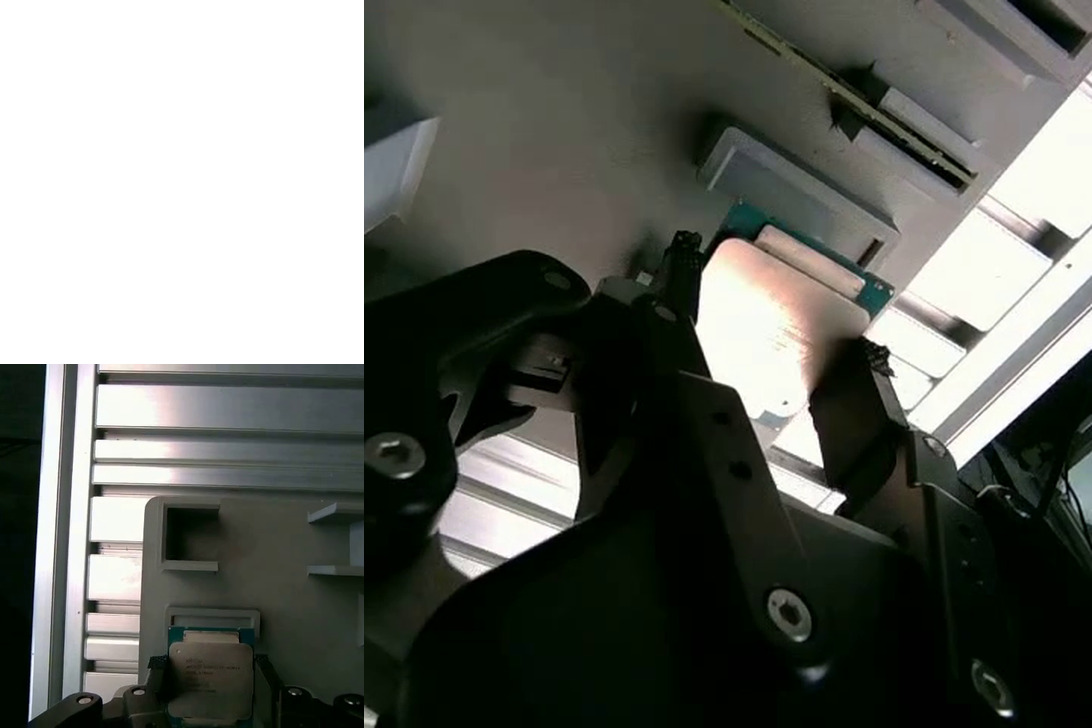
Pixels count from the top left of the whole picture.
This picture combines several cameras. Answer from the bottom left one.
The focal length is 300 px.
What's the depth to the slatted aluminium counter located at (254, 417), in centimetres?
20.7
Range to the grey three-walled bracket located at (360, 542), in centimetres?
18.0
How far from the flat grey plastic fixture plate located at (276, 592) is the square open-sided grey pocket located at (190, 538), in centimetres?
6.7
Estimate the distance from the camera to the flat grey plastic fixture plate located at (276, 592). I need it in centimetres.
19.3
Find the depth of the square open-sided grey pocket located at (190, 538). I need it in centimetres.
19.9
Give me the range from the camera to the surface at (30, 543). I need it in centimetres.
107.8
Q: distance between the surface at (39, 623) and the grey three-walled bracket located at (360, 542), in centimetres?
21.6
